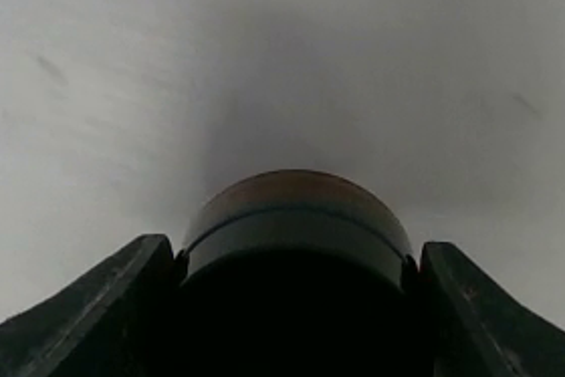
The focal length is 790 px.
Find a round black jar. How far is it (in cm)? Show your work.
Position in the image: (289, 345)
Opposite edges: (147, 357), (414, 304)
Size in the image = sqrt((414 - 147)^2 + (357 - 304)^2) = 272 px
True size: about 4.0 cm
Distance from the camera = focal length * true size / size in the image = 790 * 4.0 / 272 = 11.6 cm
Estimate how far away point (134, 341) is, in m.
0.118
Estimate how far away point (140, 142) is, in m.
0.165
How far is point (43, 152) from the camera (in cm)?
16.7
